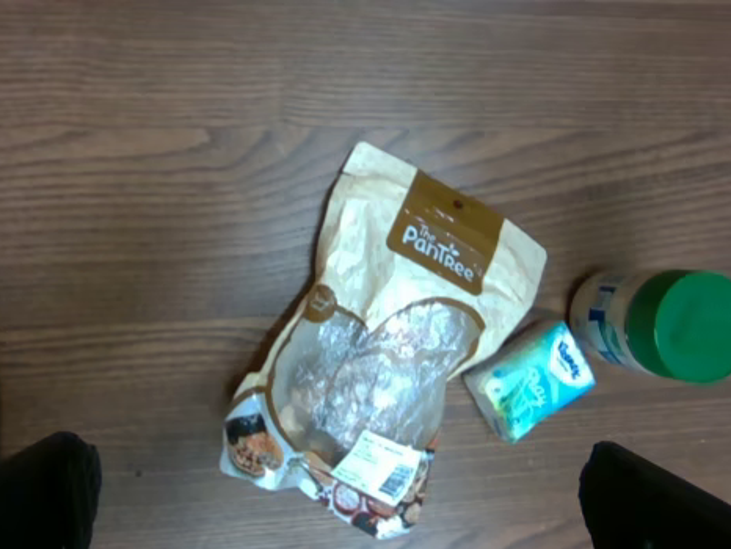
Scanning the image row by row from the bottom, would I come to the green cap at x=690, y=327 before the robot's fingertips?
No.

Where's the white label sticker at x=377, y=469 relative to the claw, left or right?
Right.

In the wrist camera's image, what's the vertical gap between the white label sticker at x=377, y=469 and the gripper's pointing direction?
16.3 cm down.

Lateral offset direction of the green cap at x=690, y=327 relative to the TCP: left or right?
Right.

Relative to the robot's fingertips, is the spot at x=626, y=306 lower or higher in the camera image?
Higher.

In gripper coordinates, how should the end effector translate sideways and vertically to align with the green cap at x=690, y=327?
20.2 cm right, 7.7 cm down.

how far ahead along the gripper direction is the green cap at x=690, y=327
About 17.7 cm.

